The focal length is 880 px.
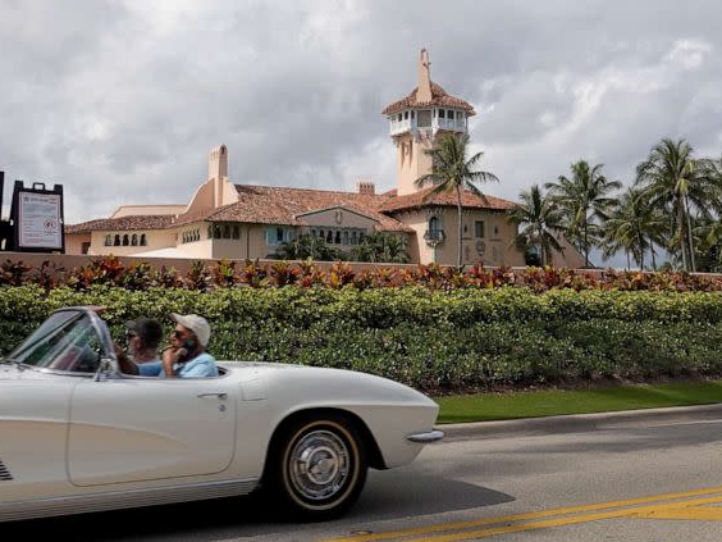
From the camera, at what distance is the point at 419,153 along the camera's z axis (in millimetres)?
79125

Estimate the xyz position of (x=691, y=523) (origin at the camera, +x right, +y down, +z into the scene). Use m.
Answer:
(2.26, 1.72, 6.04)

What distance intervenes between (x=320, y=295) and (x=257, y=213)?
171ft

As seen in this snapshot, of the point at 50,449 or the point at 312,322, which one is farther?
the point at 312,322

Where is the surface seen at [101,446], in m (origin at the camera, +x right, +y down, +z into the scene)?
(-1.53, 1.03, 5.20)

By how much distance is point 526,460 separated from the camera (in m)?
8.77

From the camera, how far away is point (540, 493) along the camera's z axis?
7.04 metres

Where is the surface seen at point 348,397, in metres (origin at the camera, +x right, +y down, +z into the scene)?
(-0.08, 0.87, 6.05)

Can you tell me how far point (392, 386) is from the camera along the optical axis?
21.0 ft

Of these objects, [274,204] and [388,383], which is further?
[274,204]

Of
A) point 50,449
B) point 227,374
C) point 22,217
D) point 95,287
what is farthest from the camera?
point 22,217

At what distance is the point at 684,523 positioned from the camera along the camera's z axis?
604 centimetres

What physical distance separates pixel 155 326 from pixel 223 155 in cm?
7217

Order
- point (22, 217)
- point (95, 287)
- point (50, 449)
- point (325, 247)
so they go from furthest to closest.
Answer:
point (325, 247), point (22, 217), point (95, 287), point (50, 449)

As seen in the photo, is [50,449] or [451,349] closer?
[50,449]

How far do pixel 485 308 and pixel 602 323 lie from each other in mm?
2772

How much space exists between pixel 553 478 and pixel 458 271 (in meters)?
11.5

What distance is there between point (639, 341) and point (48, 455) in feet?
46.3

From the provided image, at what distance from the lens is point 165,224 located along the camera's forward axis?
242 ft

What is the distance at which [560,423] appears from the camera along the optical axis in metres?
11.6

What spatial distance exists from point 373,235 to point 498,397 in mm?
54668

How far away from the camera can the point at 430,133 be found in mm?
79938

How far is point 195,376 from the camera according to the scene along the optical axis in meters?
5.86
